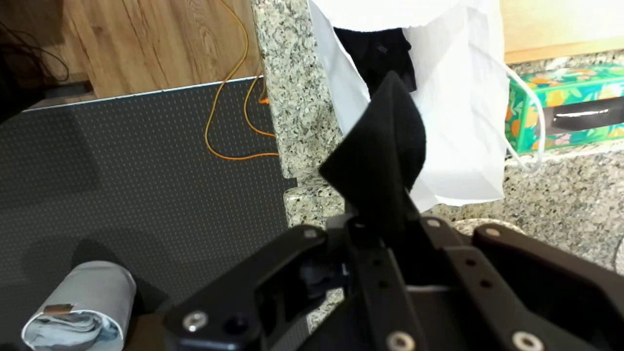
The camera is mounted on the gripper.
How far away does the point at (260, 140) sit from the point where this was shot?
approximately 5.2 feet

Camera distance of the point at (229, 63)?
approximately 4.7 feet

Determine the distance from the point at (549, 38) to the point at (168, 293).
approximately 6.7 feet

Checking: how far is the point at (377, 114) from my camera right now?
approximately 0.4 feet

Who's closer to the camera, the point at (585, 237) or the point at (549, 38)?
the point at (549, 38)

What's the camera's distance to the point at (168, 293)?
approximately 6.5 feet

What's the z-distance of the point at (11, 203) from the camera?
approximately 5.3 feet

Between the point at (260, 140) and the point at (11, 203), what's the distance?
approximately 3.8 feet

